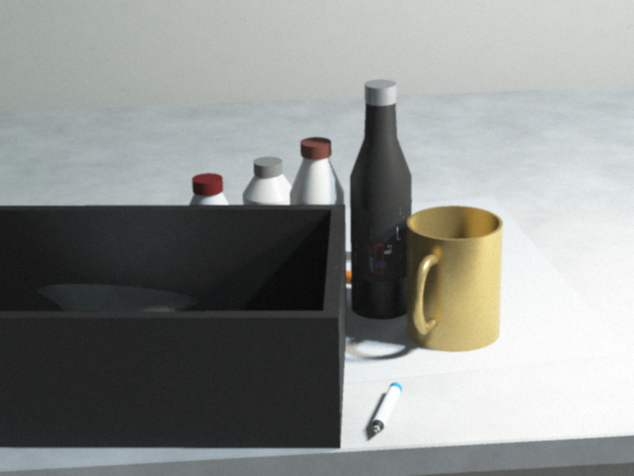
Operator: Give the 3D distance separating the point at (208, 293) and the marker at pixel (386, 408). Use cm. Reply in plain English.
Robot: Roughly 26 centimeters in a straight line.
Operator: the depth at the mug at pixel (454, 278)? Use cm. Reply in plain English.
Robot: 152 centimeters, roughly.
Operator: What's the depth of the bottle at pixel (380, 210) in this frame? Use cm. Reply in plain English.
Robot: 157 centimeters from the camera.
